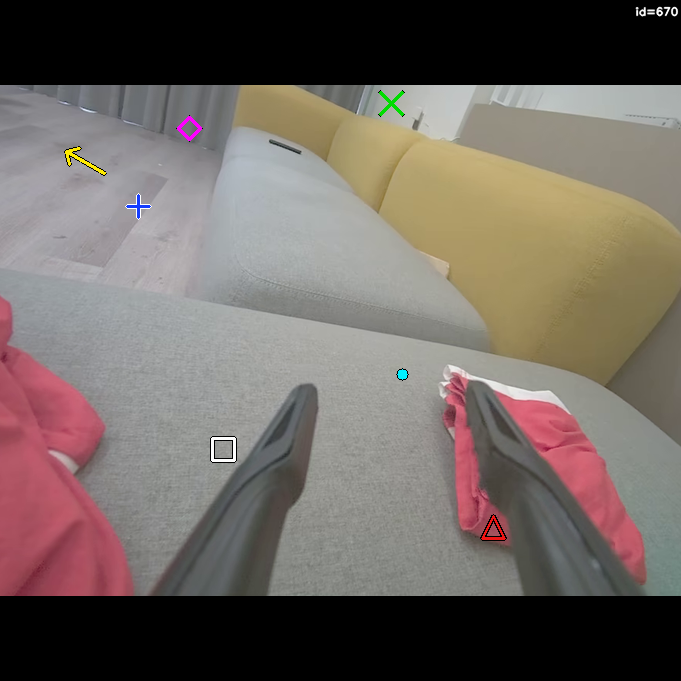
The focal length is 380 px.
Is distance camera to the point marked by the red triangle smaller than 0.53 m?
Yes
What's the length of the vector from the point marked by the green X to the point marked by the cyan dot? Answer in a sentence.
The distance of the point marked by the green X from the point marked by the cyan dot is about 2.82 m.
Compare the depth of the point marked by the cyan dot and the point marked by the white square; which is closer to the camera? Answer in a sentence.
Comparing the point marked by the cyan dot with the point marked by the white square, the nearer to the camera is the point marked by the white square.
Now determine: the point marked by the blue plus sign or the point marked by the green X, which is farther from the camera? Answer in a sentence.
Comparing the point marked by the green X and the point marked by the blue plus sign, the more distant object is the point marked by the green X.
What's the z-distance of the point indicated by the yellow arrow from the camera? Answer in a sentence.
The camera's distance to the point indicated by the yellow arrow comes out to 1.94 m.
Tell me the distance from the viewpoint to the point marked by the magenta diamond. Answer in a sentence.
The distance from the camera to the point marked by the magenta diamond is 3.25 m.
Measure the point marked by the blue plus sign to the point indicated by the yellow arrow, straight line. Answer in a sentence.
The estimated distance from the point indicated by the yellow arrow to the point marked by the blue plus sign is 0.70 m.
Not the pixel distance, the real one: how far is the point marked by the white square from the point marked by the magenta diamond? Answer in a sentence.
A string stretched from the point marked by the white square to the point marked by the magenta diamond would measure 3.68 m.
